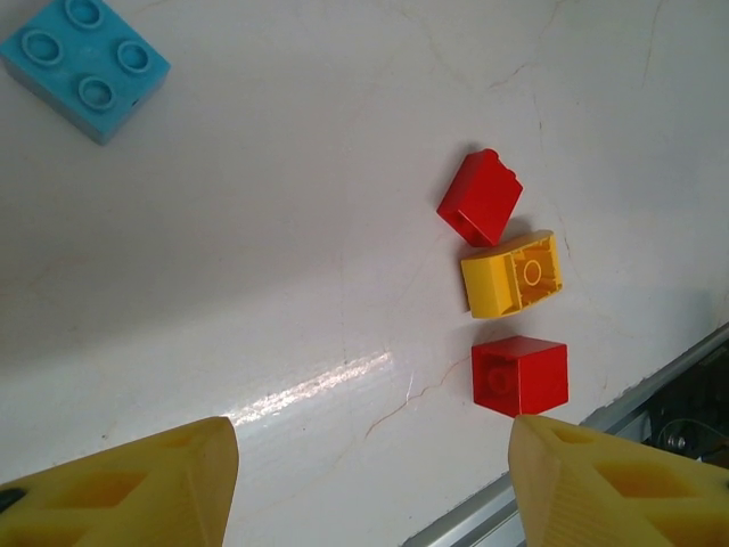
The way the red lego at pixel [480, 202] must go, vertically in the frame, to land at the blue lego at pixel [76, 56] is up.
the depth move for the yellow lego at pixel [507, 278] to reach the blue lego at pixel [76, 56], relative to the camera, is closer
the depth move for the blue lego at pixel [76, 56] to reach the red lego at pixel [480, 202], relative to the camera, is farther
